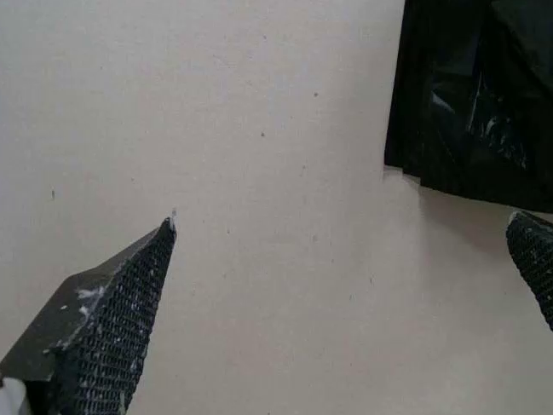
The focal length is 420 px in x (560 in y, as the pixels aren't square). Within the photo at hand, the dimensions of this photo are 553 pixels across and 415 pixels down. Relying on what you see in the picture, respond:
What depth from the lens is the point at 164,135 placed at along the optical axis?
513 mm

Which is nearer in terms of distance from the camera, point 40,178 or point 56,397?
point 56,397

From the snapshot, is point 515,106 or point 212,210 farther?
point 212,210

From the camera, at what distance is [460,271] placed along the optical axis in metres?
0.518

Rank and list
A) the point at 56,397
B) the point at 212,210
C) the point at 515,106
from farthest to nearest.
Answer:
the point at 212,210, the point at 515,106, the point at 56,397

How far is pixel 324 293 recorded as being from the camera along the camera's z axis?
538mm

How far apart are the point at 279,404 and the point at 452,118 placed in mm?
358

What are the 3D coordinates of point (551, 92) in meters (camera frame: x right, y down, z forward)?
(0.263, -0.082, 0.377)

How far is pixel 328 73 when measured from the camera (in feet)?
1.582

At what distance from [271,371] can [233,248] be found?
0.138m

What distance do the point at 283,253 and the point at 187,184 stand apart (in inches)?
5.28

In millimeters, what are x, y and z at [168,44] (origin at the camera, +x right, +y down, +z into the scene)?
(-123, -141, 491)

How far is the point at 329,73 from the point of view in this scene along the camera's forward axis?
0.482 meters

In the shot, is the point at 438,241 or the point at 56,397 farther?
the point at 438,241

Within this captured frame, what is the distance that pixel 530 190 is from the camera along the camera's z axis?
0.425 meters

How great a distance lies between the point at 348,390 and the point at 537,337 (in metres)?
0.256

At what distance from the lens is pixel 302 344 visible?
556 mm

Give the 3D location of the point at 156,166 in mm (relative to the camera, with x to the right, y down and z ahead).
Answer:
(-144, -37, 523)

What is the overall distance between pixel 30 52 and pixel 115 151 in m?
0.127

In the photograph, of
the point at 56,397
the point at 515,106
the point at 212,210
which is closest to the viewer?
the point at 56,397

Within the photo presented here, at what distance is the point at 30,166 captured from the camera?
53.7 centimetres

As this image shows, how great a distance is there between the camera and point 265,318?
552 millimetres

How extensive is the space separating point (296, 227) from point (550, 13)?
0.318 metres
